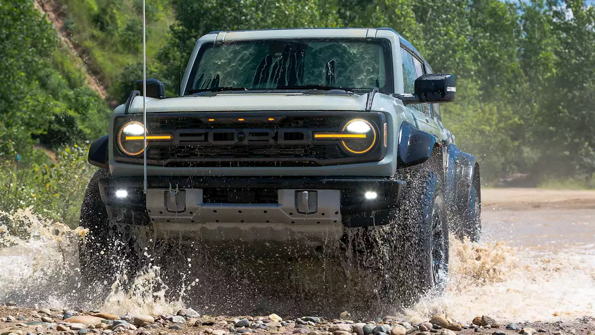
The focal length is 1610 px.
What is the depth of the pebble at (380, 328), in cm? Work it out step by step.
Endpoints: (372, 330), (390, 328)
Real size ~ 10.3 cm
Apparent size = sqrt((390 - 372)**2 + (330 - 328)**2) = 18 px
Depth = focal length * real size / apparent size = 1610 * 10.3 / 18 = 921.3 cm
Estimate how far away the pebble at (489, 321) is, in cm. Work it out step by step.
Endpoints: (481, 321), (499, 324)
Real size ~ 10.9 cm
Apparent size = sqrt((499 - 481)**2 + (324 - 321)**2) = 18 px
Depth = focal length * real size / apparent size = 1610 * 10.9 / 18 = 974.9 cm
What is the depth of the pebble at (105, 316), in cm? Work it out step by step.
Endpoints: (91, 312), (119, 318)
Real size ~ 17.3 cm
Apparent size = sqrt((119 - 91)**2 + (318 - 312)**2) = 29 px
Depth = focal length * real size / apparent size = 1610 * 17.3 / 29 = 960.4 cm
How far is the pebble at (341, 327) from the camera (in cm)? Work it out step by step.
Endpoints: (329, 328), (351, 327)
Real size ~ 12.9 cm
Apparent size = sqrt((351 - 329)**2 + (328 - 327)**2) = 22 px
Depth = focal length * real size / apparent size = 1610 * 12.9 / 22 = 944.0 cm
